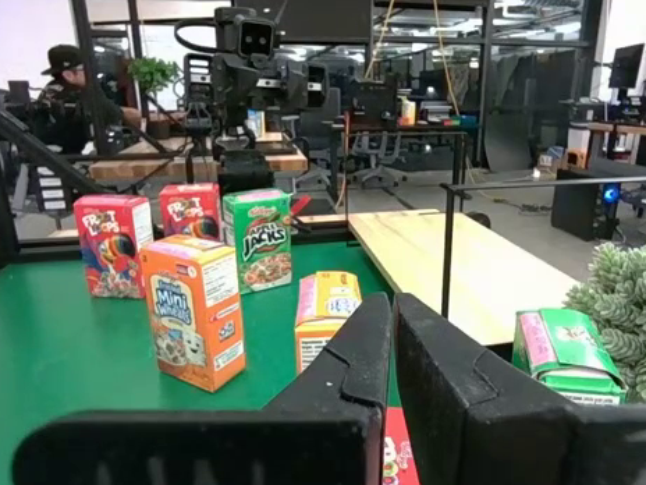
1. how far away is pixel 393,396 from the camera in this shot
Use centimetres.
37.2 centimetres.
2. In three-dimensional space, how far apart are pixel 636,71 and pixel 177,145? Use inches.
134.1 inches.
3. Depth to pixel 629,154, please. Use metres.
3.287 metres.
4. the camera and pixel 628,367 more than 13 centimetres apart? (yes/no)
Yes.
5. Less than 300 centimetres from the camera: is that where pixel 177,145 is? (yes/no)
Yes.
